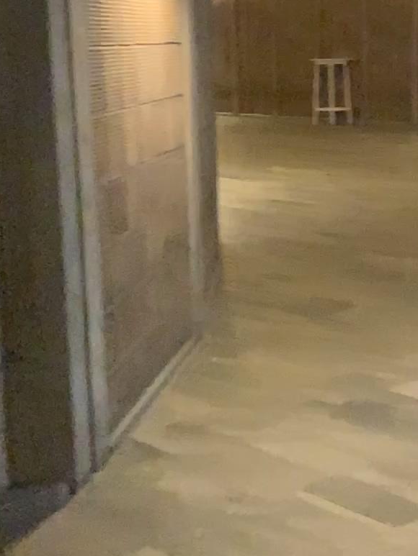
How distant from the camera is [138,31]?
475 centimetres

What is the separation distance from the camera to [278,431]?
463cm

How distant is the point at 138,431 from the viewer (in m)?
4.69

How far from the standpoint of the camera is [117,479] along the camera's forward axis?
166 inches

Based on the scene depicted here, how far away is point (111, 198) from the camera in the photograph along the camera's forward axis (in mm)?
4552

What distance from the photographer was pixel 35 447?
13.4 ft

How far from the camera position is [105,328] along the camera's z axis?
451 cm
